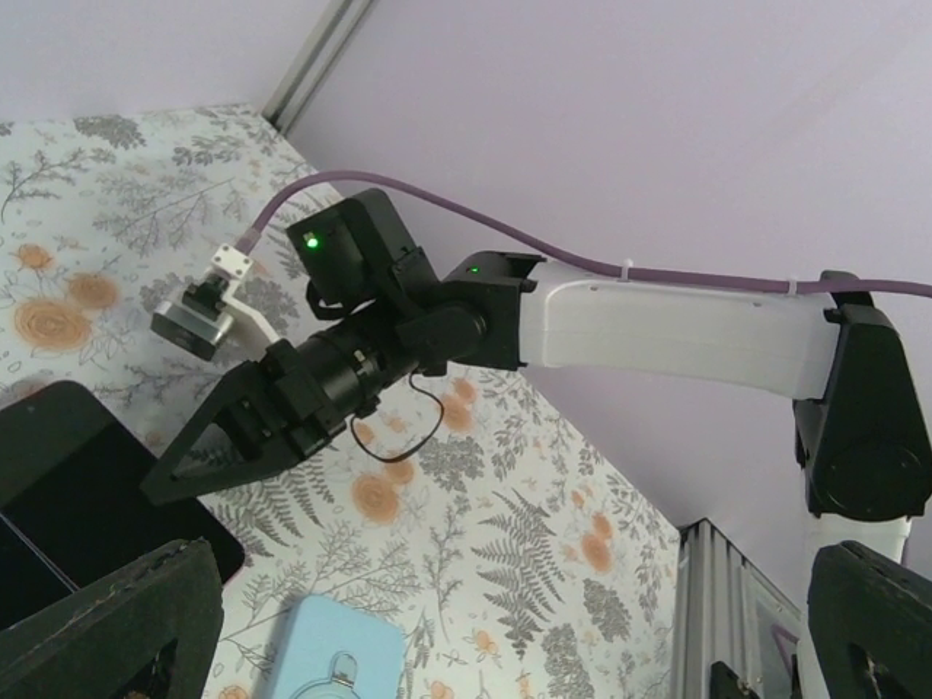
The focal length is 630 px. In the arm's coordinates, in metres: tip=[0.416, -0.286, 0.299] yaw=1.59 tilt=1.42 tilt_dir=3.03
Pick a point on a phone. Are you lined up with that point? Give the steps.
Phone: at (48, 457)
Where the gripper would land if lowered vertically: below the picture
Gap right in the picture ≈ -0.090 m
Gap up in the picture ≈ 0.172 m
Picture right, in the arm's axes = (cos(yaw), sin(yaw)) = (cos(1.59), sin(1.59)) = (-0.019, 1.000)
Picture up, in the arm's axes = (-sin(yaw), cos(yaw)) = (-1.000, -0.019)
Move = gap right * picture right + gap up * picture up = -0.090 * (-0.019, 1.000) + 0.172 * (-1.000, -0.019) = (-0.170, -0.093) m
New position = tip + move = (0.416, -0.286) + (-0.170, -0.093) = (0.246, -0.379) m
Distance to move = sqrt((-0.170)^2 + (-0.093)^2) = 0.194 m
Lined up (within 0.02 m)? 0.194 >= 0.02, so no
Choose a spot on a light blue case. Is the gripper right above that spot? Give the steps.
Light blue case: at (340, 661)
Where the gripper would land if lowered vertically: below the picture
Gap right in the picture ≈ 0.099 m
Gap up in the picture ≈ 0.127 m
Picture right, in the arm's axes = (cos(yaw), sin(yaw)) = (cos(1.59), sin(1.59)) = (-0.019, 1.000)
Picture up, in the arm's axes = (-sin(yaw), cos(yaw)) = (-1.000, -0.019)
Move = gap right * picture right + gap up * picture up = 0.099 * (-0.019, 1.000) + 0.127 * (-1.000, -0.019) = (-0.129, 0.097) m
New position = tip + move = (0.416, -0.286) + (-0.129, 0.097) = (0.287, -0.189) m
Distance to move = sqrt((-0.129)^2 + 0.097^2) = 0.161 m
Lined up (within 0.02 m)? 0.161 >= 0.02, so no
